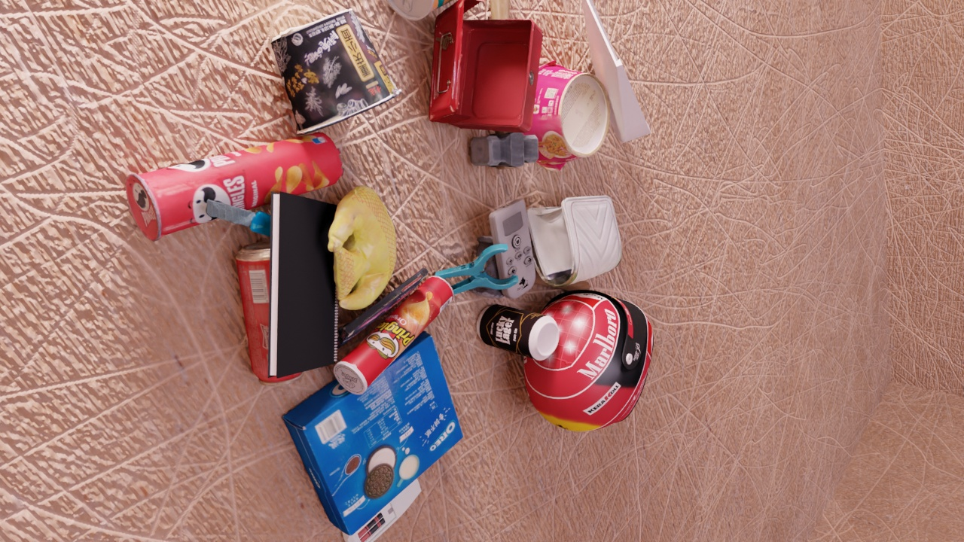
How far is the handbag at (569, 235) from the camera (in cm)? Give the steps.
Edge pixels: (533, 249), (618, 229)
Real size parallel to the image plane ≈ 15.1 cm
Size in the image = sqrt((618 - 533)^2 + (249 - 229)^2) = 87 px
Focal length ≈ 690 px
Distance from the camera = focal length * real size / size in the image = 690 * 15.1 / 87 = 119.8 cm
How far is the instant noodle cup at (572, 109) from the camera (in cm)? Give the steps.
Edge pixels: (555, 62), (555, 170)
Real size parallel to the image plane ≈ 18.3 cm
Size in the image = 170 - 62 = 108 px
Distance from the camera = focal length * real size / size in the image = 690 * 18.3 / 108 = 116.9 cm
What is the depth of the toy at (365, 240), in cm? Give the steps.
Edge pixels: (362, 185), (362, 309)
Real size parallel to the image plane ≈ 16.2 cm
Size in the image = 309 - 185 = 124 px
Distance from the camera = focal length * real size / size in the image = 690 * 16.2 / 124 = 90.1 cm
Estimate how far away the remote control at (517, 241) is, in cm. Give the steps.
Edge pixels: (506, 205), (520, 296)
Real size parallel to the image plane ≈ 14.5 cm
Size in the image = sqrt((520 - 506)^2 + (296 - 205)^2) = 92 px
Distance from the camera = focal length * real size / size in the image = 690 * 14.5 / 92 = 108.8 cm
